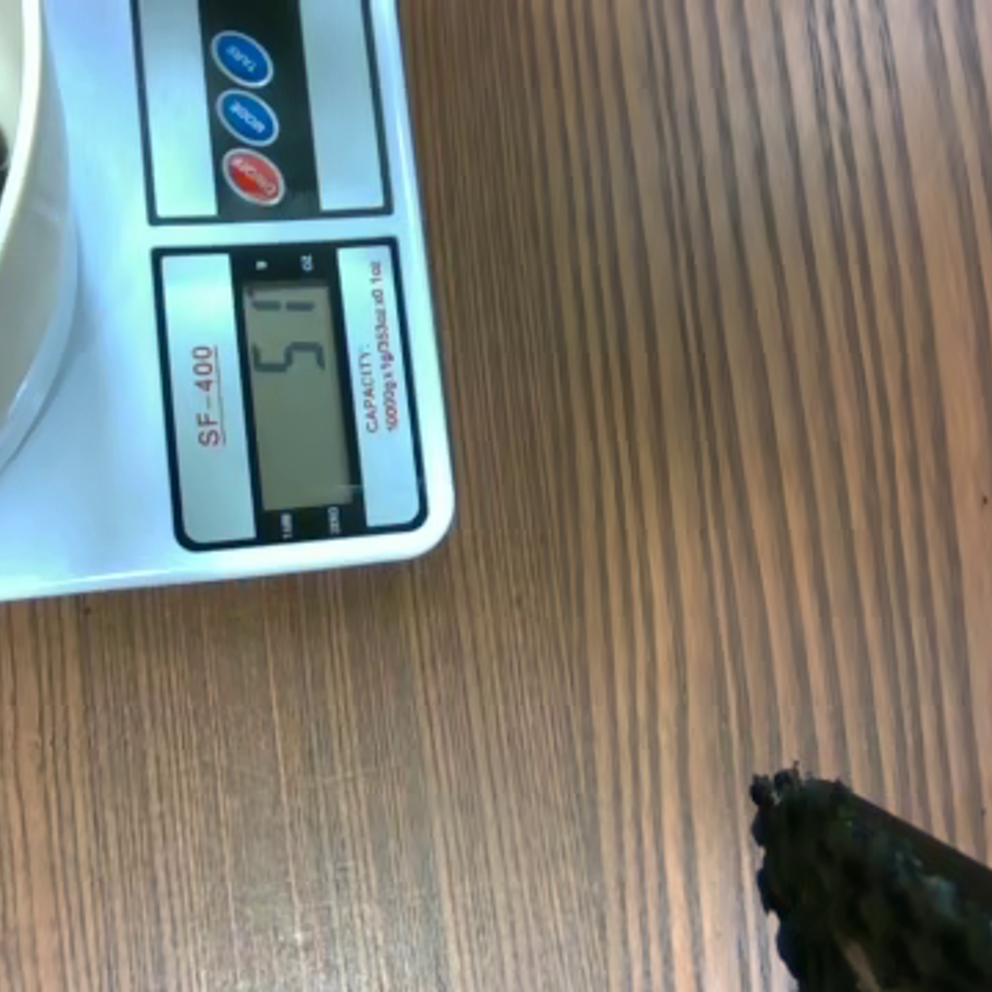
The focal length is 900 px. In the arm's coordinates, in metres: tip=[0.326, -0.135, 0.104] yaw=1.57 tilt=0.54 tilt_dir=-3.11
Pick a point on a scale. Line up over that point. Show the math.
Scale: pixel (221, 450)
Going straight down, the gripper lands at: (373, 679)
Gap right in the picture ≈ -0.034 m
Gap up in the picture ≈ 0.052 m
Picture right, in the arm's axes = (cos(yaw), sin(yaw)) = (cos(1.57), sin(1.57)) = (0.001, 1.000)
Picture up, in the arm's axes = (-sin(yaw), cos(yaw)) = (-1.000, 0.001)
Move = gap right × picture right + gap up × picture up = -0.034 × (0.001, 1.000) + 0.052 × (-1.000, 0.001) = (-0.052, -0.034) m
Target = tip + move = (0.326, -0.135) + (-0.052, -0.034) = (0.274, -0.169) m
Length of the move = √((-0.052)² + (-0.034)²) = 0.062 m
Lined up before moving (within 0.02 m)? 0.062 ≥ 0.02, so no
